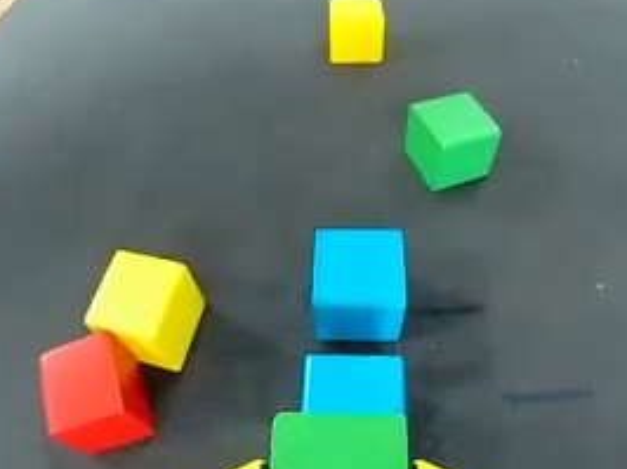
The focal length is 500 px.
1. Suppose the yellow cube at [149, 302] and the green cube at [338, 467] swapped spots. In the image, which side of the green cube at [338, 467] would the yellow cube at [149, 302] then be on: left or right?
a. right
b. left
a
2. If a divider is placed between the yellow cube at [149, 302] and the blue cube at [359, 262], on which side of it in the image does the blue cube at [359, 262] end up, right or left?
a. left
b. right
b
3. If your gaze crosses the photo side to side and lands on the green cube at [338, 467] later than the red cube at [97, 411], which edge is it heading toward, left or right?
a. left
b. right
b
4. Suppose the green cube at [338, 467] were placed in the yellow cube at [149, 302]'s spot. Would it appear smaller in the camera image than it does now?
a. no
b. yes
b
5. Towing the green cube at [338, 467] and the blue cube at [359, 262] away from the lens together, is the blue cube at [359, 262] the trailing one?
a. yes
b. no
b
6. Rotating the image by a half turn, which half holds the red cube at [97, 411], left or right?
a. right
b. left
a
